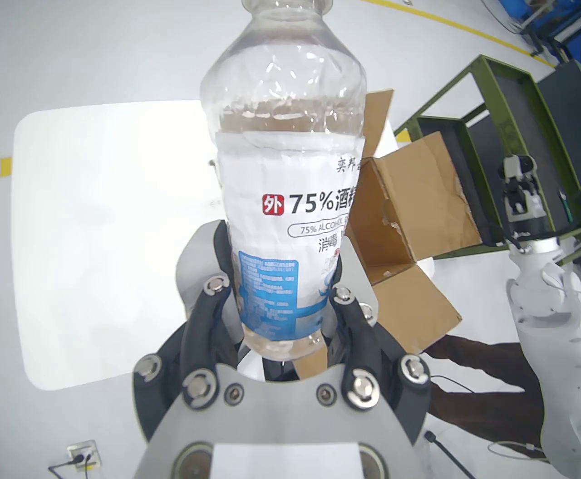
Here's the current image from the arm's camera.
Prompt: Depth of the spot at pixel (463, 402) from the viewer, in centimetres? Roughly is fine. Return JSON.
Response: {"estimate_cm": 75}

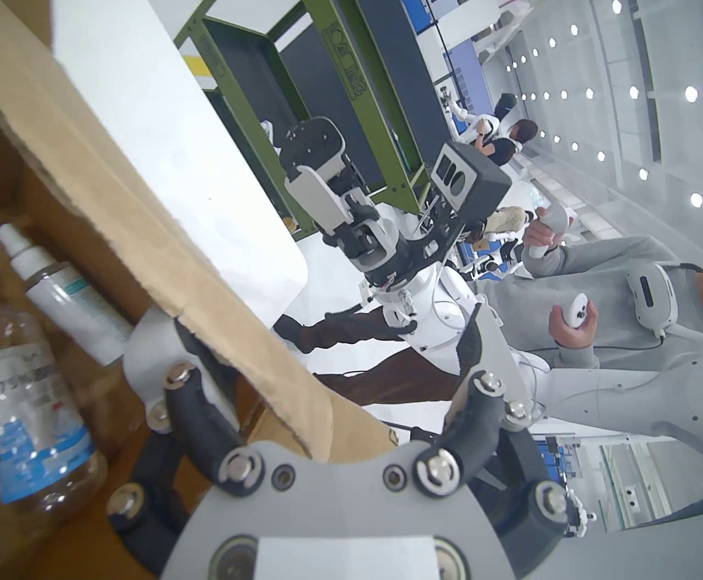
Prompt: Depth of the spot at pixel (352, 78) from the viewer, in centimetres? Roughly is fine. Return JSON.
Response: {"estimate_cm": 60}

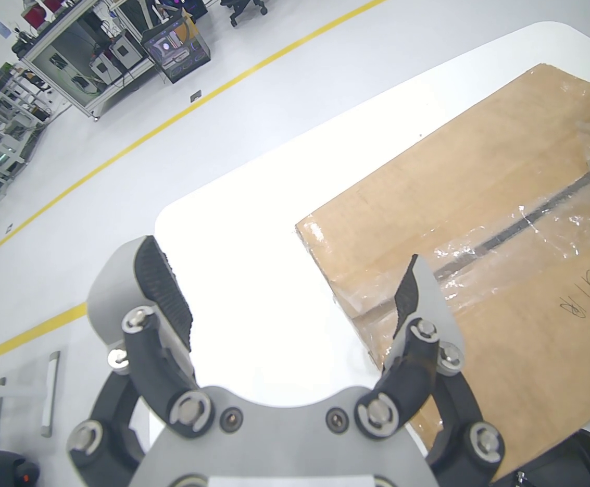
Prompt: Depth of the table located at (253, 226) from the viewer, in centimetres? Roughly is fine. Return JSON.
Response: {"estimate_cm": 50}

